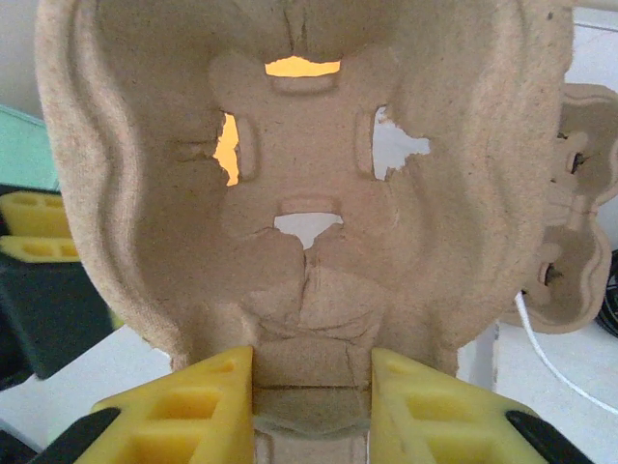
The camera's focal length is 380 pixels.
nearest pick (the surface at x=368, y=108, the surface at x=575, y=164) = The surface at x=368, y=108.
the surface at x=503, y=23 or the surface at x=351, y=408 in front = The surface at x=503, y=23.
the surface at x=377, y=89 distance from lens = 10.7cm.
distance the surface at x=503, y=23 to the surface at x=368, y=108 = 4.4cm.
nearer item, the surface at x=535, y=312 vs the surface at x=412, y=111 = The surface at x=412, y=111.
